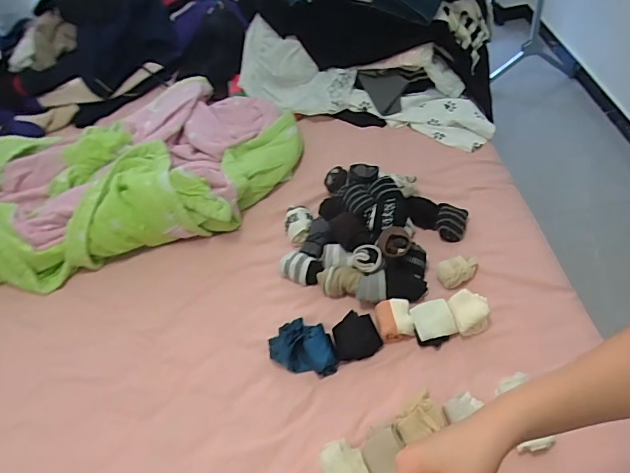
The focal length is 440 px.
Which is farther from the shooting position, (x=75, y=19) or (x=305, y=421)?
(x=75, y=19)

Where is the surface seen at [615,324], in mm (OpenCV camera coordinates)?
(1054, 308, 1435)

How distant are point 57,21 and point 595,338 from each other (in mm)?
1663

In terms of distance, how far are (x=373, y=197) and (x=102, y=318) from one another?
0.601 meters

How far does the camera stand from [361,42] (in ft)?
3.752

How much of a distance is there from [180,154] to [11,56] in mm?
715

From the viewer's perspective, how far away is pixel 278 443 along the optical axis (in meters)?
0.743

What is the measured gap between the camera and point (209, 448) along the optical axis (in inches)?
29.94

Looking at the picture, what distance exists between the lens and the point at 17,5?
235.3cm

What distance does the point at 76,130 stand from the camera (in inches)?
54.90

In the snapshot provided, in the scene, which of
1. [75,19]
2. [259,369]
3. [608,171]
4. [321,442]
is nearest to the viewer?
[321,442]

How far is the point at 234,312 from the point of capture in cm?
90.3

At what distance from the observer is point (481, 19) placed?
121.5cm

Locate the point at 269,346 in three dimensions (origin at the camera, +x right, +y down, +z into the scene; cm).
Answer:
(-7.8, 20.2, 83.3)

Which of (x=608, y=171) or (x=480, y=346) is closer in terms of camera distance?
(x=480, y=346)

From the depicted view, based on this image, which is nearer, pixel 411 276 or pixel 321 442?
pixel 321 442

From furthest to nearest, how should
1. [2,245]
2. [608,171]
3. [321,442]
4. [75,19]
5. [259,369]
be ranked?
[608,171], [75,19], [2,245], [259,369], [321,442]

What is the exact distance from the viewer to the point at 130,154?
1.071 m

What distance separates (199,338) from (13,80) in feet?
3.460

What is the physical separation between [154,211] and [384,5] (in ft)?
2.375

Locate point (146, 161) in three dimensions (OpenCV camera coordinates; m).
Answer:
(-0.381, -0.173, 1.078)

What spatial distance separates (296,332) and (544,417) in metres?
0.526

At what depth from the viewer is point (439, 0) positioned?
103.6 cm
